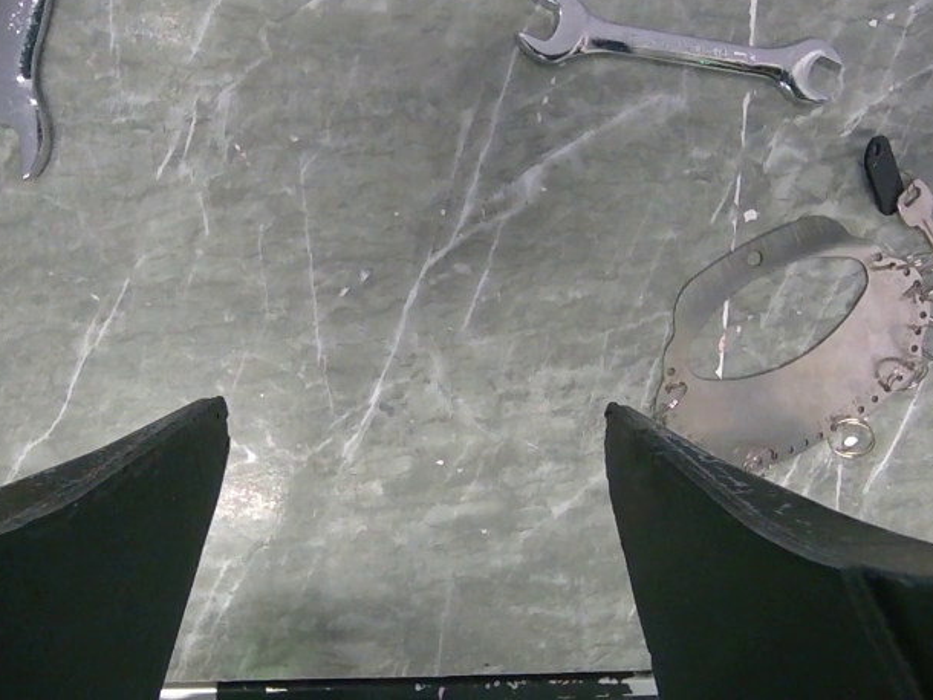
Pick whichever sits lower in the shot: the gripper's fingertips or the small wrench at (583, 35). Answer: the gripper's fingertips
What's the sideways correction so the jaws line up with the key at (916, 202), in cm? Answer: 26.5 cm right
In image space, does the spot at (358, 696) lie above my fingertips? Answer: no
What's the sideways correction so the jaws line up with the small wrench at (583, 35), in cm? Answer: 7.4 cm right
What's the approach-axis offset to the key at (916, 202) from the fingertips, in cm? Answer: approx. 20.5 cm
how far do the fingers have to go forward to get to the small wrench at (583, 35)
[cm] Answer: approx. 24.0 cm
